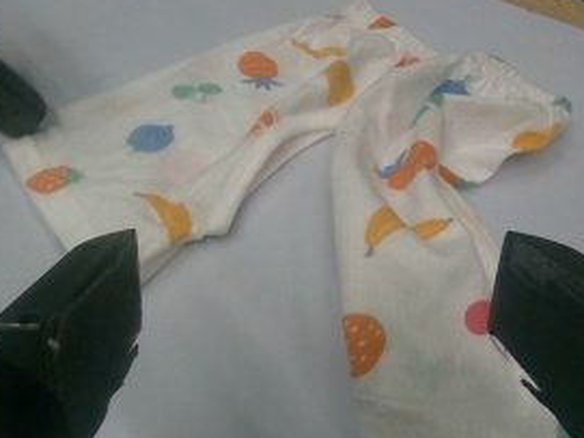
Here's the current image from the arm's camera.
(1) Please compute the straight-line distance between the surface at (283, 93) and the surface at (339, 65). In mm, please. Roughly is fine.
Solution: 39
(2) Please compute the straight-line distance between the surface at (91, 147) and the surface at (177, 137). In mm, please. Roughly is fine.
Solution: 50
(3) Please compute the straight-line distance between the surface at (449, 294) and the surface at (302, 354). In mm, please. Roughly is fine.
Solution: 61
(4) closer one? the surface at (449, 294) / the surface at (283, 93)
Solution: surface at (449, 294)
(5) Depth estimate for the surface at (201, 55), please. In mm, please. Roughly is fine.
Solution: 337
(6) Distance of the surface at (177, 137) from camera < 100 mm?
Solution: nope
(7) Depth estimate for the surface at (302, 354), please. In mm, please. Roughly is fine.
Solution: 188
